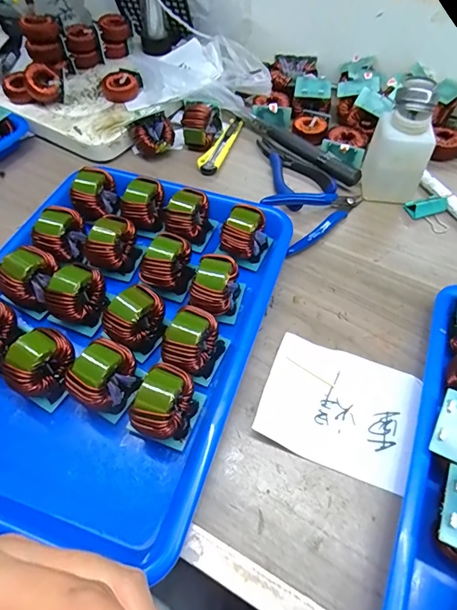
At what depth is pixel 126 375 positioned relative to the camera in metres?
0.308

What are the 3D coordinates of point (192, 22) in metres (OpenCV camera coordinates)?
(-0.057, -0.442, 0.615)

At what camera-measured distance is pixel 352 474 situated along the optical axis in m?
0.291

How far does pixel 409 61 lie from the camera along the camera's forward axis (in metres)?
0.512

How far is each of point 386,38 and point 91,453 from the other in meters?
0.588

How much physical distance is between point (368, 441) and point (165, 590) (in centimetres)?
23.8

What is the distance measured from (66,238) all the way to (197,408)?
0.198 m

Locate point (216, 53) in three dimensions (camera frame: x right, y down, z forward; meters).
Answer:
(-0.016, -0.342, 0.535)

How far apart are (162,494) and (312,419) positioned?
0.401 ft

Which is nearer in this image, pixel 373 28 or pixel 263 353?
pixel 263 353

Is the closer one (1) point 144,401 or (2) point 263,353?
(1) point 144,401

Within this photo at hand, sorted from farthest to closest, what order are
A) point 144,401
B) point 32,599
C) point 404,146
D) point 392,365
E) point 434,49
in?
point 434,49 → point 404,146 → point 392,365 → point 144,401 → point 32,599

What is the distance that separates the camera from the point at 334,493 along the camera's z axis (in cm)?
28.3

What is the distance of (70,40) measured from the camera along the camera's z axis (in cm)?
53.6

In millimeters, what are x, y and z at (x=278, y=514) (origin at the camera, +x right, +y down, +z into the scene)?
(34, 143, 277)

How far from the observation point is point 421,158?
40.1 cm

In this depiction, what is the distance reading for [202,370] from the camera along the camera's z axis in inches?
12.89

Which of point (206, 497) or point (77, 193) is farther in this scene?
point (77, 193)

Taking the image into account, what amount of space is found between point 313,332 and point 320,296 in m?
0.041

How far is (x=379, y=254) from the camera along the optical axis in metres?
0.410

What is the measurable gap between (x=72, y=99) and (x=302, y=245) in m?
0.370

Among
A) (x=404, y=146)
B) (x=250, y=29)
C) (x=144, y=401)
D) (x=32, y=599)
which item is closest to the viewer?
(x=32, y=599)

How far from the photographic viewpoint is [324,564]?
261 millimetres
